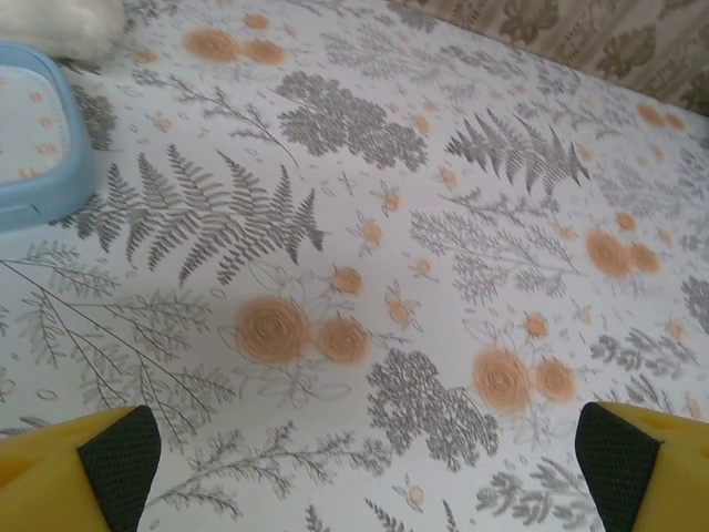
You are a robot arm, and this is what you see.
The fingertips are 138mm off the work surface.
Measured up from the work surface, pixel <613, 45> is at 24mm.
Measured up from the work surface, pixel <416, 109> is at 0mm.
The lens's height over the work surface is 231mm.
